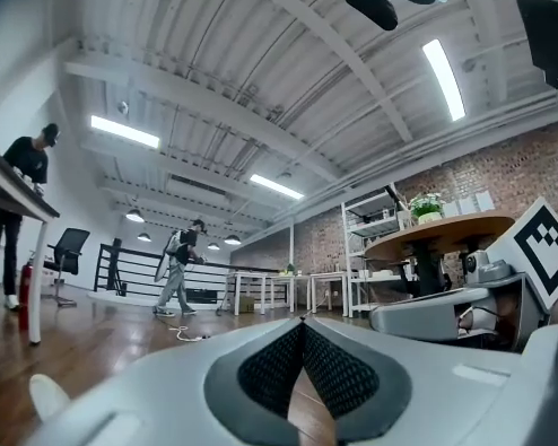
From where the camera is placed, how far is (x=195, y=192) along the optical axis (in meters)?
4.22

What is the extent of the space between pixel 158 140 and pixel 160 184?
8.679 ft

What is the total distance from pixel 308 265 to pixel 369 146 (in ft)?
10.26

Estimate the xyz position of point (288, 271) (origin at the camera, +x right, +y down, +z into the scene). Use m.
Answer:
(0.205, 1.103, 3.764)

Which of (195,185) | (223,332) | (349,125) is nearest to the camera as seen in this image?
(223,332)

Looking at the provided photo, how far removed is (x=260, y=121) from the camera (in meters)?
2.53

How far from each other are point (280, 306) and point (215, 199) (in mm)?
3336

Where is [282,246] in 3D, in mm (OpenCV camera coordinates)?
(119, 759, 5425)

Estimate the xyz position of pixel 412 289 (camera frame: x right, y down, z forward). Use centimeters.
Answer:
(128.1, 63.8, 127.3)

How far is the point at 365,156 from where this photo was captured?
3148 mm

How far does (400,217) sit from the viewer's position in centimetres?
111.5

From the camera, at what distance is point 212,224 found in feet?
21.58

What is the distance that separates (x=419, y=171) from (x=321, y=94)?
2204 mm

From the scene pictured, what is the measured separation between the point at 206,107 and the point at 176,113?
0.86m

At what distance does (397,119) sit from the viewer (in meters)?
2.00

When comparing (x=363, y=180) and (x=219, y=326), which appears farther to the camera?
(x=363, y=180)

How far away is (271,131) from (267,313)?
3.22 m

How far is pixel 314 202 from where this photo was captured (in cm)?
436.8

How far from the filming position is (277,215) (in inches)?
207.57

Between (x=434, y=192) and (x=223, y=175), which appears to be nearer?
(x=434, y=192)

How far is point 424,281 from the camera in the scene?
69.1 cm

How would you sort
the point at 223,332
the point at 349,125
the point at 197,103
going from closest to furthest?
the point at 223,332 → the point at 197,103 → the point at 349,125

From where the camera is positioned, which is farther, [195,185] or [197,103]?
[195,185]
